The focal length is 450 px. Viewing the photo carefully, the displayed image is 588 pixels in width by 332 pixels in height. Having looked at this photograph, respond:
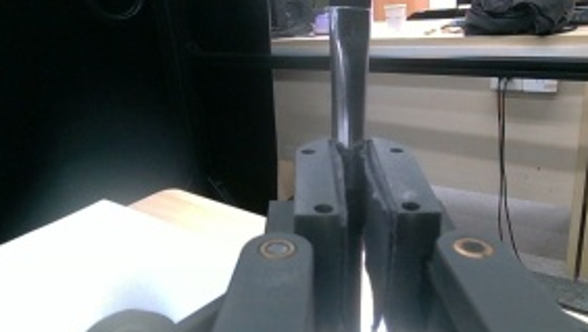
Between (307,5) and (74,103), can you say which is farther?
(307,5)

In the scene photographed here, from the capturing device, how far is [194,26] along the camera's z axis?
4.858 ft

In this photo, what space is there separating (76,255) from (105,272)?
0.191 feet

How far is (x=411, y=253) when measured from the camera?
78 mm

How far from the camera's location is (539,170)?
4.268ft

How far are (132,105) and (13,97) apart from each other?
0.36 metres

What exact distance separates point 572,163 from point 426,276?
1.39m

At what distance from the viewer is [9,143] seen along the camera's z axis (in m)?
1.23

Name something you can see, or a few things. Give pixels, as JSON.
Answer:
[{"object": "slim soft-bristled brush", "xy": [349, 57]}]

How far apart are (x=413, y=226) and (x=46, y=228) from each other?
584 millimetres

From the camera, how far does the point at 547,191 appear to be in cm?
130.9

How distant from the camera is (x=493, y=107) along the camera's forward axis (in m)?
1.31

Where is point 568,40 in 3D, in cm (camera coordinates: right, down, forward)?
(69.1, -31.5, 110.1)

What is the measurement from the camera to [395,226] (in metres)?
0.08

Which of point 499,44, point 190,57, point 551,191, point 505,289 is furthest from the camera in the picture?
point 190,57

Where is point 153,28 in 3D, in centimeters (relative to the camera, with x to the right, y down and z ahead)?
(-48.2, -47.4, 155.7)

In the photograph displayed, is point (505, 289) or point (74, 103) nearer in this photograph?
point (505, 289)

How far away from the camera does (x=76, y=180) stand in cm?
139.5
